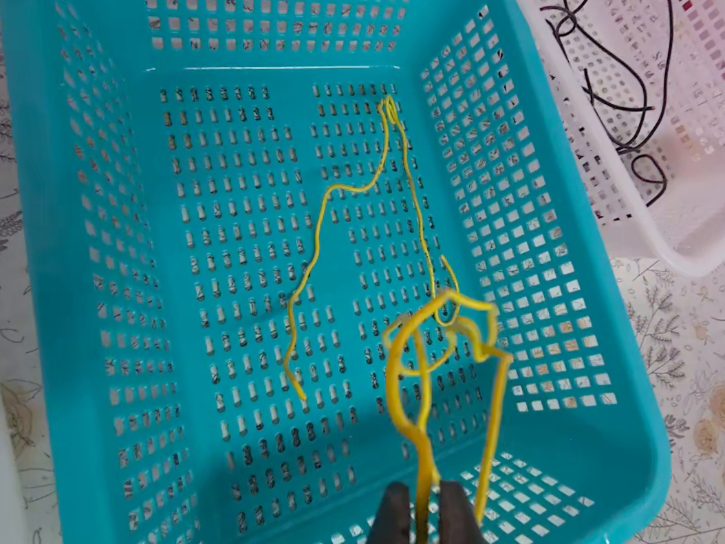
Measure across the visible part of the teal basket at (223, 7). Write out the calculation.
Real size ≈ 25.8 cm
Opposite edges: (30, 265), (588, 201)
Apparent size = sqrt((588 - 30)^2 + (265 - 201)^2) = 562 px
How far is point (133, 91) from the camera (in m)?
0.280
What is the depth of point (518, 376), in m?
0.316
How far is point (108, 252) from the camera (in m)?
0.197
